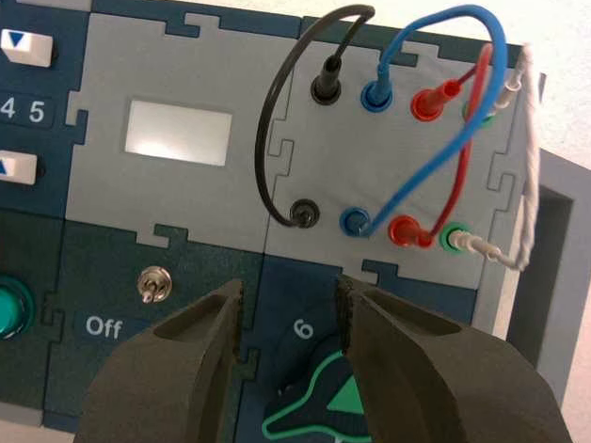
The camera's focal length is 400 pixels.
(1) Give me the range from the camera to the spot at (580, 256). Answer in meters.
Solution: Estimated at 0.184 m.
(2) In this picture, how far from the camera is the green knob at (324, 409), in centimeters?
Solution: Approximately 16.8 cm.
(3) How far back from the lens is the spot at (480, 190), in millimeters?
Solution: Maybe 182 mm.
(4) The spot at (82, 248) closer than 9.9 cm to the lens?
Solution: no
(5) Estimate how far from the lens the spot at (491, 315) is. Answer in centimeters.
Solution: About 18.6 cm.
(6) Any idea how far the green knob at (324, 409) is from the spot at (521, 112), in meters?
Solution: They're about 0.153 m apart.
